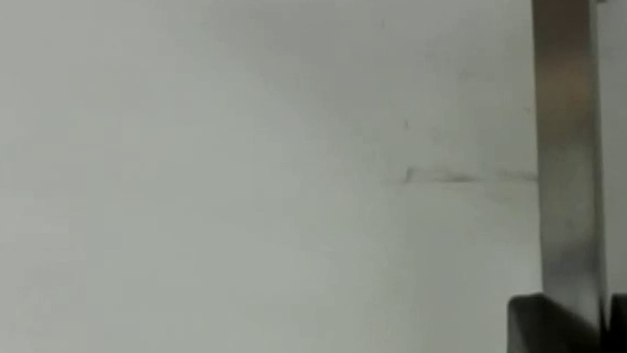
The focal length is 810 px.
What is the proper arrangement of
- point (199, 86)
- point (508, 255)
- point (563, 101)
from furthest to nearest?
point (199, 86)
point (508, 255)
point (563, 101)

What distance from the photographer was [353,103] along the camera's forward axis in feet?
0.760

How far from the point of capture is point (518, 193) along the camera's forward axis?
210 millimetres

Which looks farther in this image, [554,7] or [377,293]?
[377,293]

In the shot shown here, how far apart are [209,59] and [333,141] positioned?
0.155 feet

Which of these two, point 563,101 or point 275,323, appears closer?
point 563,101

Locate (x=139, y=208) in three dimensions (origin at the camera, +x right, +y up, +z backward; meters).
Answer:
(-0.052, -0.010, -0.260)

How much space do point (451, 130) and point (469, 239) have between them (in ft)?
0.098

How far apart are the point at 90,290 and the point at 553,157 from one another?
162 millimetres

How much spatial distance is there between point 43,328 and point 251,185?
86mm

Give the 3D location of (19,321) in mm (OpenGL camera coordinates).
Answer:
(-94, -47, -276)

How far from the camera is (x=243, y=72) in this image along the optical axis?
0.247 m

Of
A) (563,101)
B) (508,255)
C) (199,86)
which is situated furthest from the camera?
(199,86)

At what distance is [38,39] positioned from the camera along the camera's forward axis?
11.00 inches

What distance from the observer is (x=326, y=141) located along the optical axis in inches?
9.23

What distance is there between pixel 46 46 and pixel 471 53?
0.139m

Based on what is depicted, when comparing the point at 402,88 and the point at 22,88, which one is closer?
the point at 402,88

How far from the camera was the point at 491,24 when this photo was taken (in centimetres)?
21.6

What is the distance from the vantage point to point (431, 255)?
0.719 ft

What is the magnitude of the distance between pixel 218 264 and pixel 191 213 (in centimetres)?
1.8

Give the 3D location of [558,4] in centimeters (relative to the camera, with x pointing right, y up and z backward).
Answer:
(5.0, 3.5, -16.5)

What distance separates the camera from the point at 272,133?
24.2 centimetres

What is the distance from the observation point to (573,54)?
163 millimetres
